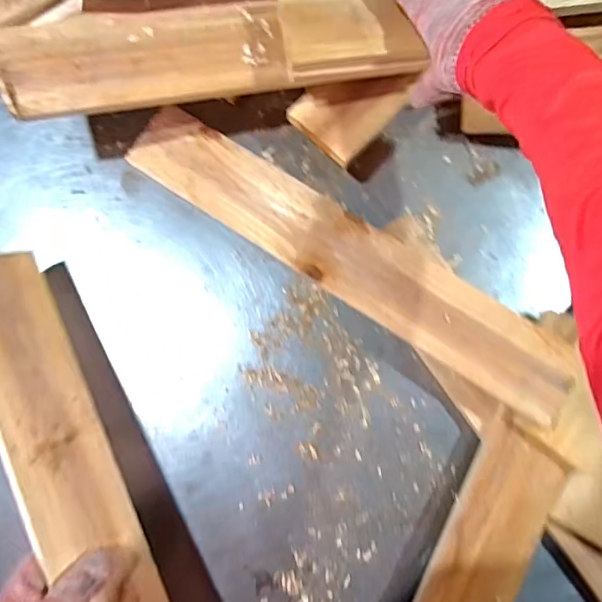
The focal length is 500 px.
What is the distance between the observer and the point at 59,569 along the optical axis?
1.316 feet

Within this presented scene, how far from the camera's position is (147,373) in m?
0.533

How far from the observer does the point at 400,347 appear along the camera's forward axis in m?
0.525

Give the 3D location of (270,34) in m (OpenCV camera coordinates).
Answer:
(-0.028, -0.248, 0.468)

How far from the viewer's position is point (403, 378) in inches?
20.67

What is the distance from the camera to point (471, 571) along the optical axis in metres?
0.466

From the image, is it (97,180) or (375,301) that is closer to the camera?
(375,301)

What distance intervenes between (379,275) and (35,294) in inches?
13.13

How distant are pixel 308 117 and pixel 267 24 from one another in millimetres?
90

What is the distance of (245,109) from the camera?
0.558m

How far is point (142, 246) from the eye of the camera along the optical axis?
0.546 meters

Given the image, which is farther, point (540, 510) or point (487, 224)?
point (487, 224)

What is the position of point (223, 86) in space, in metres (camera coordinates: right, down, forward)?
(-0.073, -0.202, 0.474)

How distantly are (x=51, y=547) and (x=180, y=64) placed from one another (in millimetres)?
433

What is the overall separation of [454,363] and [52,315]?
1.273 ft

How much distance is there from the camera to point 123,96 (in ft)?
1.517

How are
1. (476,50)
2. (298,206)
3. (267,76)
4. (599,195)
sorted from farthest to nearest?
(298,206) → (267,76) → (476,50) → (599,195)

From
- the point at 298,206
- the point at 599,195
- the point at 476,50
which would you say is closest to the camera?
the point at 599,195

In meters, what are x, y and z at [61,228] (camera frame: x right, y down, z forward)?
(-0.259, -0.079, 0.542)

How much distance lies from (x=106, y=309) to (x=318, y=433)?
0.861ft

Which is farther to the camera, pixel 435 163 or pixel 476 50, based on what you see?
pixel 435 163

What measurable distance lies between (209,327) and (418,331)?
218 millimetres

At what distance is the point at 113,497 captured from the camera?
1.471 feet
